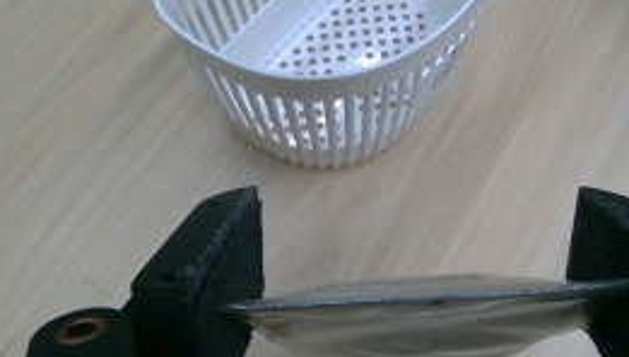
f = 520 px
lens-to-spot at pixel (150, 32) distance = 330 mm
the spot at pixel (167, 322) depth (from camera) = 71 mm
the spot at pixel (391, 254) distance from viewpoint = 267 mm
the spot at pixel (121, 39) depth value = 329 mm
the spot at pixel (620, 124) observed depth = 284 mm
the spot at pixel (162, 78) z distance from camera = 317 mm
